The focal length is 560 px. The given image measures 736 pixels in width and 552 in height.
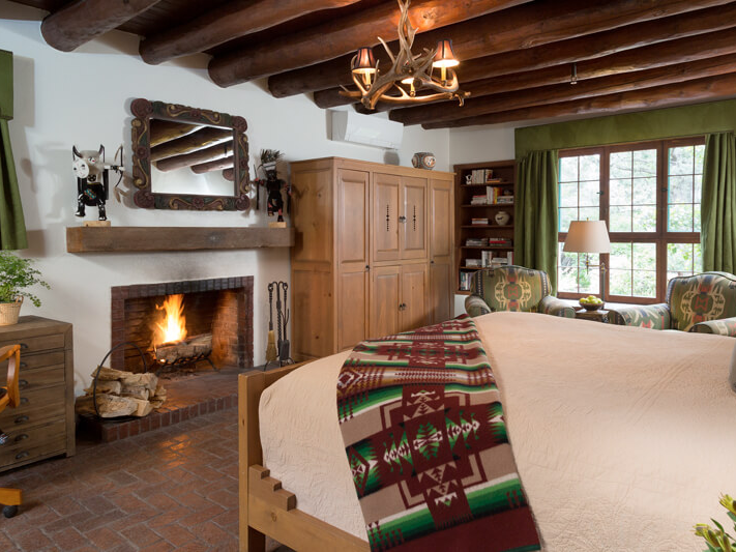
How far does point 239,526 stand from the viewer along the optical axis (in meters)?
2.34

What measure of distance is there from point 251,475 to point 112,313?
237cm

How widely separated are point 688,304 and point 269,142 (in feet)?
12.2

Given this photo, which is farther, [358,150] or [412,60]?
[358,150]

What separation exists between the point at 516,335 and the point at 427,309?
330cm

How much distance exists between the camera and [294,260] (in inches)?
204

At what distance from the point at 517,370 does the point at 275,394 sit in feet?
2.93

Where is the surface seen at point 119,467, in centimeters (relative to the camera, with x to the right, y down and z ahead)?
(-138, 106, 315)

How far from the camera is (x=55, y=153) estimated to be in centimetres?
372

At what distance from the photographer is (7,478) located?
303 centimetres

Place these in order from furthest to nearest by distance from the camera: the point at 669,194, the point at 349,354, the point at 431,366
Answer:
the point at 669,194 > the point at 349,354 > the point at 431,366

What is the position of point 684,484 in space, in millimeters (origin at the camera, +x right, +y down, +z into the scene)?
(749, 492, 1299)

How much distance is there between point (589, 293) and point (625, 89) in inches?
89.1

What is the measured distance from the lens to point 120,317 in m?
4.07

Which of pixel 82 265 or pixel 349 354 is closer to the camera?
pixel 349 354

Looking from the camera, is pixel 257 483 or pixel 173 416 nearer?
pixel 257 483

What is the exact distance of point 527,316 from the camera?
317 centimetres

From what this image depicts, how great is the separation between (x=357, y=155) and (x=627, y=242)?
9.66 ft

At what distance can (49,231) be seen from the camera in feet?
12.2

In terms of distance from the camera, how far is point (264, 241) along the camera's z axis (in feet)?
15.5

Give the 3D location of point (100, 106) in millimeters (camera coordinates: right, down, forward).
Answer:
(-1842, -1173, 3930)

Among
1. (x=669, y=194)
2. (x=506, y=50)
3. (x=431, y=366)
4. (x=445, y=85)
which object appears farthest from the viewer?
(x=669, y=194)

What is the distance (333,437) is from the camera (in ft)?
6.07
